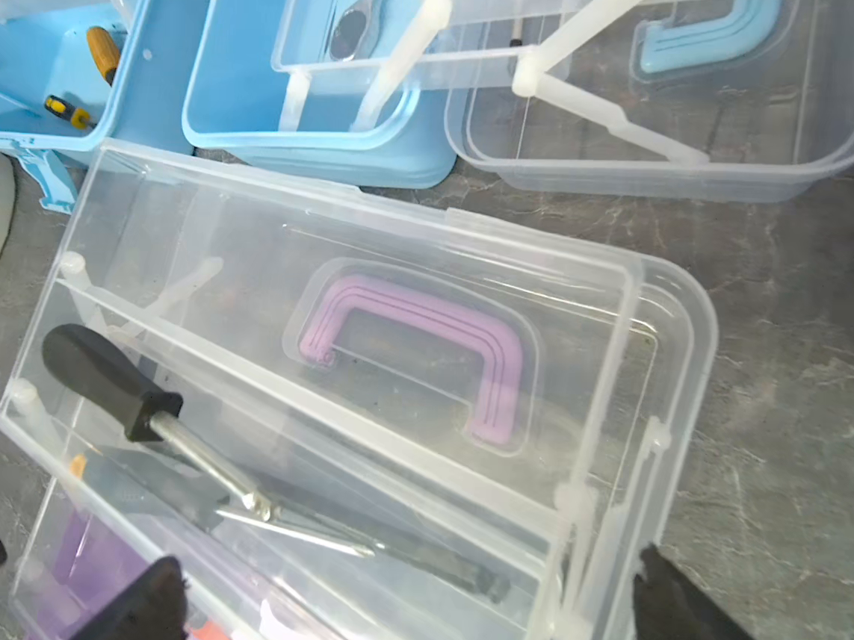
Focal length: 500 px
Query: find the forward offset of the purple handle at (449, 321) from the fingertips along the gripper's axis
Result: 6.7 inches
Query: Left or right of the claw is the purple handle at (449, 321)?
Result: right
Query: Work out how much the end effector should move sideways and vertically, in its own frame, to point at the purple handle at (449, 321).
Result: 0.9 inches to the right; 1.5 inches down
